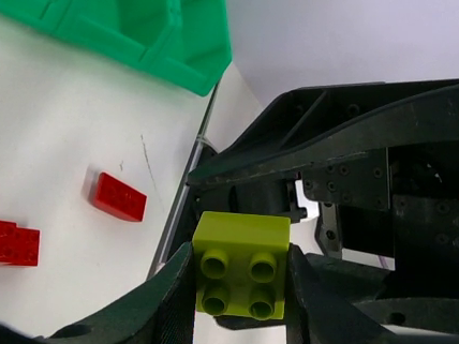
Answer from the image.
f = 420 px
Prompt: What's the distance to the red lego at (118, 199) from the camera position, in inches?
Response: around 17.2 inches

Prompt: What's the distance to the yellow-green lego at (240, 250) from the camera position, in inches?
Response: around 5.2 inches

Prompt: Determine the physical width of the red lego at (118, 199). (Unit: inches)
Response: around 1.3 inches

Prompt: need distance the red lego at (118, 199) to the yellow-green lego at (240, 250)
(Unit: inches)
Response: around 13.2 inches

